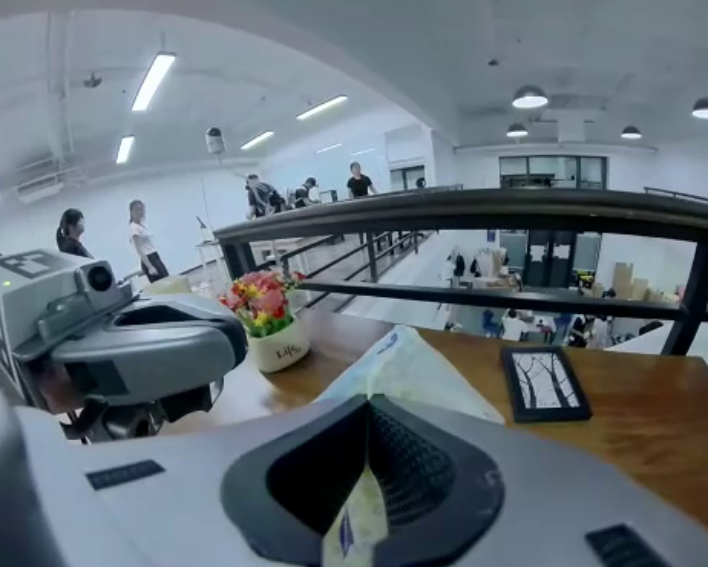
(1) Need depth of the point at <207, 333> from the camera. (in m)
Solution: 0.09 m
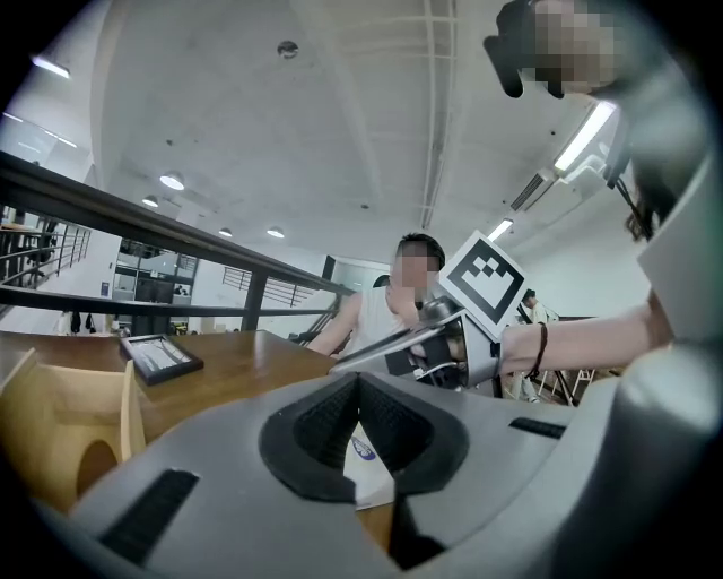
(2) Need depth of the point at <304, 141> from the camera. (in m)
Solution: 2.39 m
